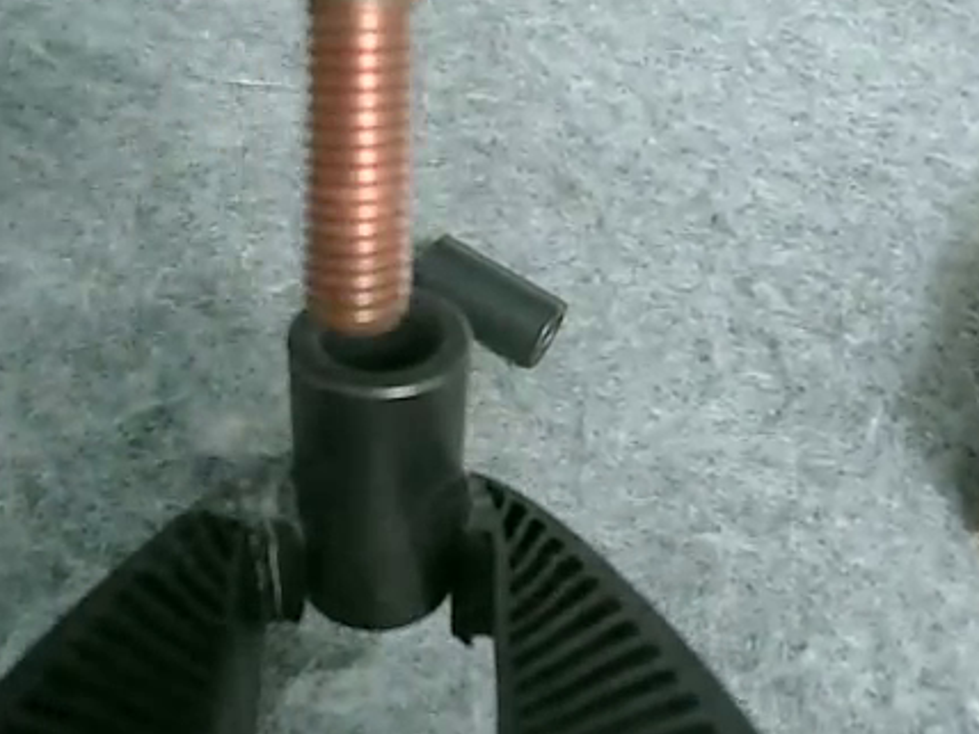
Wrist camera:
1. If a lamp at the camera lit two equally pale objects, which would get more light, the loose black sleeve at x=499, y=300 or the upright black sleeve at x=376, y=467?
The upright black sleeve.
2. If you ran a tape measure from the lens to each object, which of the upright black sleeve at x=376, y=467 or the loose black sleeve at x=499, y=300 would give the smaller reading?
The upright black sleeve.
